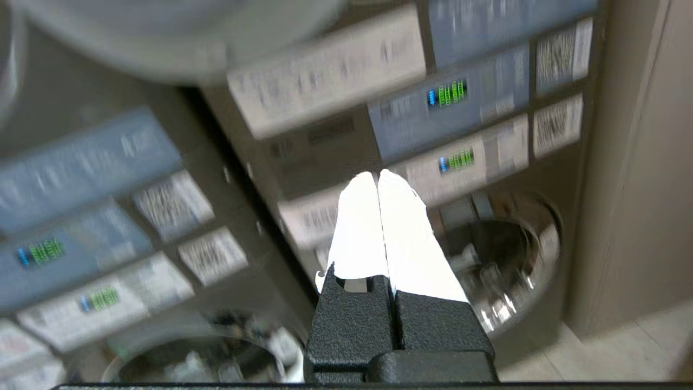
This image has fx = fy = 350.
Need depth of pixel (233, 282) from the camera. Approximately 726 millimeters.
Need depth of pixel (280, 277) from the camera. Approximately 773 millimeters.
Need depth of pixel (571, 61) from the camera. Approximately 610 millimeters.
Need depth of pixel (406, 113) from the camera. Approximately 573 millimeters.
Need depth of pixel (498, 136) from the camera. Approximately 646 millimeters.
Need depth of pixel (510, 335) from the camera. Approximately 1083 millimeters.
